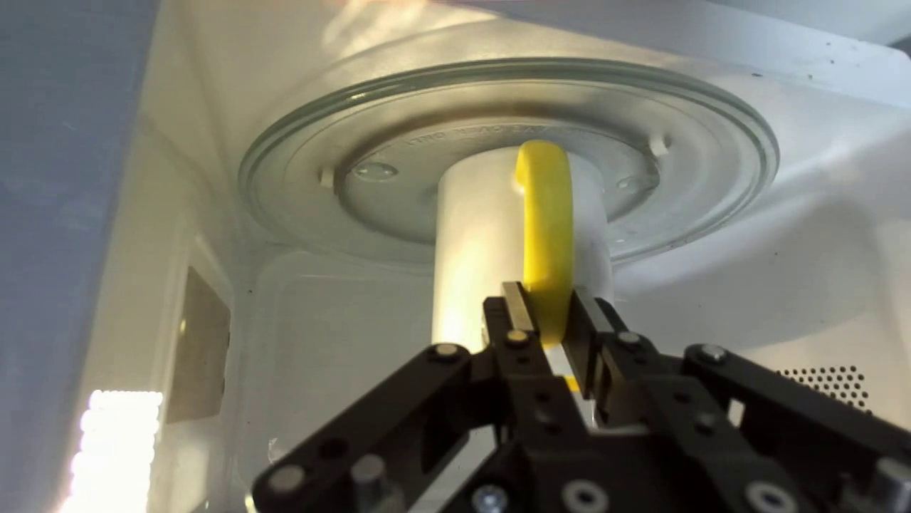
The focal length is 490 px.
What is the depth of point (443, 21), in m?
0.153
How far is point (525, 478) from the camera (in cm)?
7.9
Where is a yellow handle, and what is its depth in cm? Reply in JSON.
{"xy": [546, 227], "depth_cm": 16.0}
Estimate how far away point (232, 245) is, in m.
0.274
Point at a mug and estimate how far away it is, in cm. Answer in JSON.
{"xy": [477, 250], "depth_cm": 18.9}
